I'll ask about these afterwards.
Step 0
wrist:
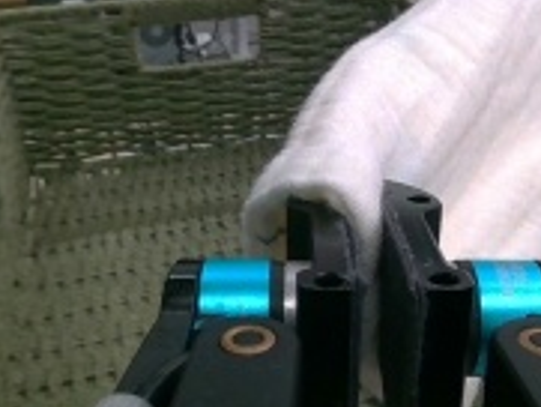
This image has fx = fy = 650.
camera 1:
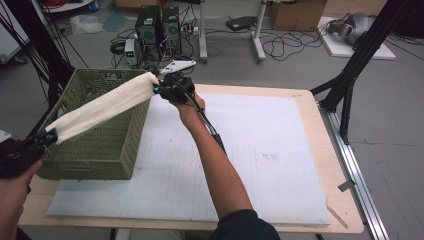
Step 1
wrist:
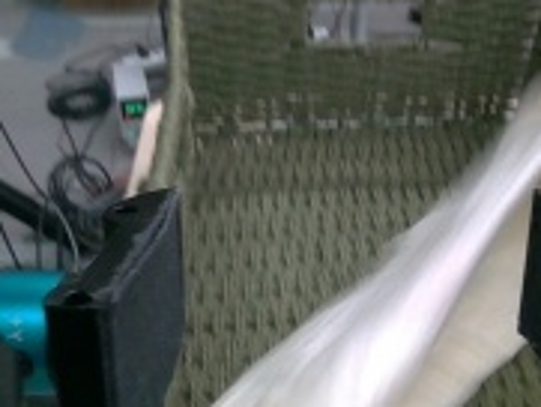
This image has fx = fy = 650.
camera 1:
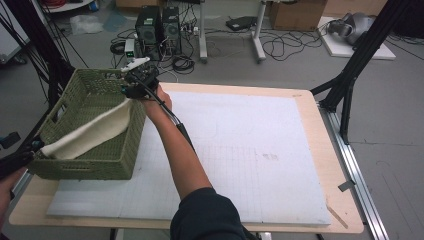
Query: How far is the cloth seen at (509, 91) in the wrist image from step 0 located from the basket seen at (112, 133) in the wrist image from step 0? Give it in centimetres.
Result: roughly 33.0 cm
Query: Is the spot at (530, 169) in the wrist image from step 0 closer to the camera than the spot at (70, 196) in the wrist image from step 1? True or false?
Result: true
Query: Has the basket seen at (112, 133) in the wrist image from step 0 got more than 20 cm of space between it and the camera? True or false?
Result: true
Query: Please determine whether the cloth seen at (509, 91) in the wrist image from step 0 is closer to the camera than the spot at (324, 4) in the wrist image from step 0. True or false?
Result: true
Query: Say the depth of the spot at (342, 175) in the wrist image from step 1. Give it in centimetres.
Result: roughly 43.5 cm
